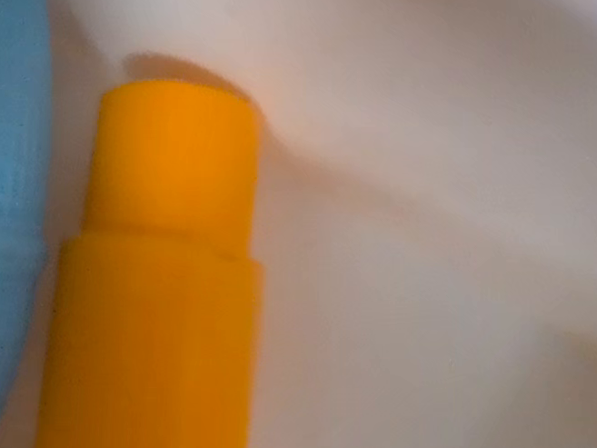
Operator: Depth estimate for the orange microphone at pixel <142, 361>, please. Give it in centimeters.
Robot: 8.2 centimetres.
Operator: Could you work out the distance between the point at <381, 310> and the orange microphone at pixel <142, 361>? Give it in centimeters.
Robot: 4.8 centimetres.
Operator: Give the depth of the point at <360, 437> relative to the camera. Give it in centimeters.
Robot: 11.3 centimetres.
Operator: The point at <381, 310> is further than the point at <50, 393> by how much? Give it in centimeters.
Robot: 3.2 centimetres.
